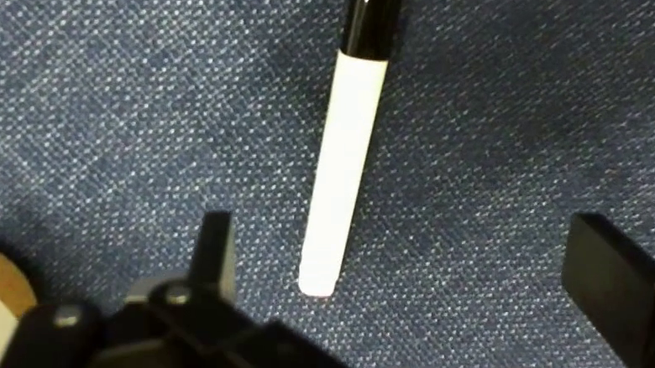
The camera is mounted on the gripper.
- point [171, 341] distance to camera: 10.7 centimetres
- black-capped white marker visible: YES
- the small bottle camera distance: can't see any small bottle
